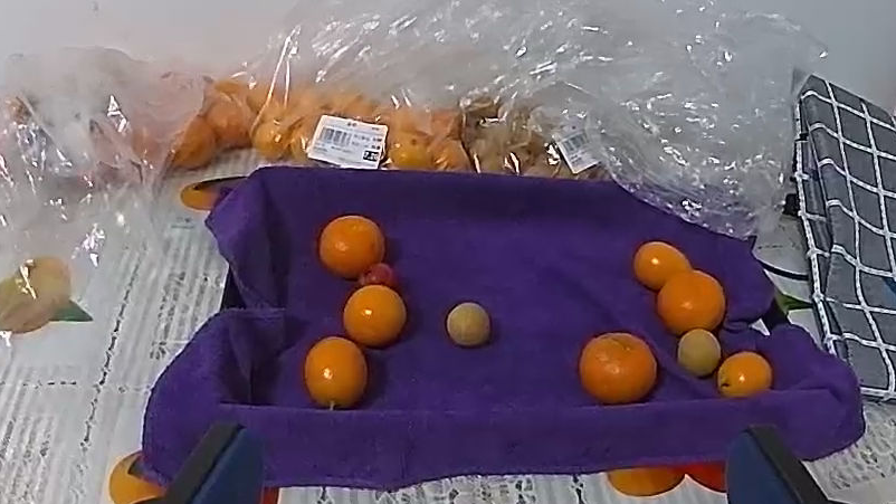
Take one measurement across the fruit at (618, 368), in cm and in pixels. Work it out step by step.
Real span ≈ 4.3 cm
Edges: (578, 368), (658, 368)
Apparent span = 658 − 578 = 80 px
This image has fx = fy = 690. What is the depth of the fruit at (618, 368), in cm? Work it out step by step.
Distance = focal length × real span ÷ apparent span = 690 × 4.3 ÷ 80 = 37.1 cm
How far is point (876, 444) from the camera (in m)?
0.367
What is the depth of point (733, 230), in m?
0.464
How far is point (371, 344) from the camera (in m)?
0.370
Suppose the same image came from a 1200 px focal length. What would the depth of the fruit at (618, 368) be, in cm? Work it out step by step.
Distance = focal length × real span ÷ apparent span = 1200 × 4.3 ÷ 80 = 64.5 cm
